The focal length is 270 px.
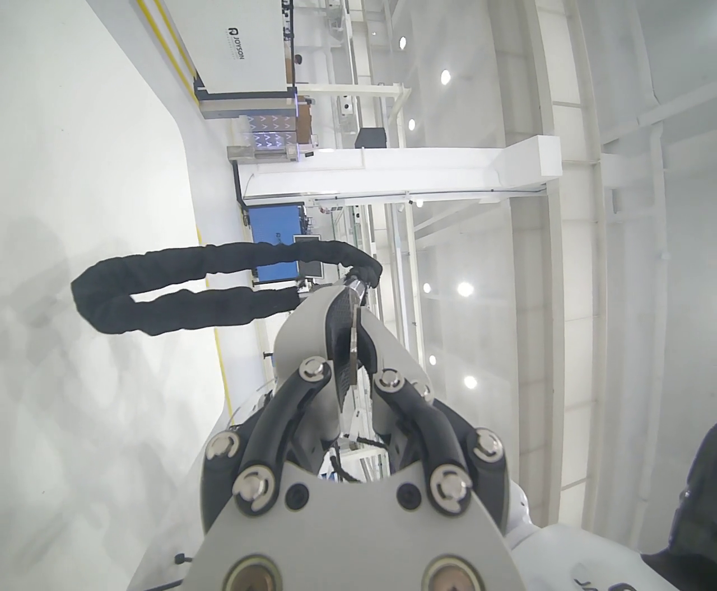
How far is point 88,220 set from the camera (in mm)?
248

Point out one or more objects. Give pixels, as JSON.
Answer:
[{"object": "key", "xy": [354, 342]}]

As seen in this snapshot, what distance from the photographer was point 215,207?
3.076 meters

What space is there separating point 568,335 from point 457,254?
289.8 centimetres

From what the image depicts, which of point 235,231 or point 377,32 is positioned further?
point 377,32

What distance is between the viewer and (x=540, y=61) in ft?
14.076

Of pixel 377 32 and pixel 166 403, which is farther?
pixel 377 32

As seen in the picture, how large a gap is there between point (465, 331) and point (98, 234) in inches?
273.83

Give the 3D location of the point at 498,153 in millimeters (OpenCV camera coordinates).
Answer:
(2582, -2783, 4654)

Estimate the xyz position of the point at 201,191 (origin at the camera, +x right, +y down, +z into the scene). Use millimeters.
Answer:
(-1572, -1207, 2690)

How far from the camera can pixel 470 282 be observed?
6.503m

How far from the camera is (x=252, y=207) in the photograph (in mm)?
4342

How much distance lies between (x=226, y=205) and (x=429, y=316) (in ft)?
16.292

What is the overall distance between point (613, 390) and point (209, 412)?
6178mm

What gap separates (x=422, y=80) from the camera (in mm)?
6185

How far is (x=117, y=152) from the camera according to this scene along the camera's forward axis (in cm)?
30.4

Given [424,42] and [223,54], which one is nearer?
[223,54]

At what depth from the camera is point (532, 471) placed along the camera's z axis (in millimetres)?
5401
